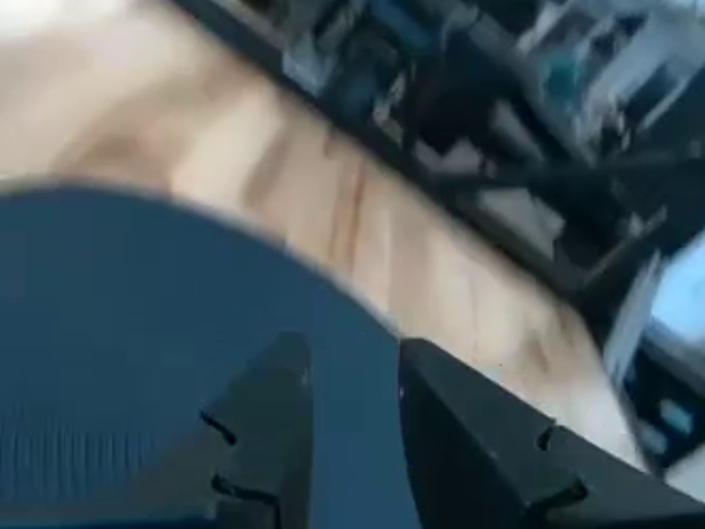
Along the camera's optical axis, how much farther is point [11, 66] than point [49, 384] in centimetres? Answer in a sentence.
Depth difference is 13.0 cm.
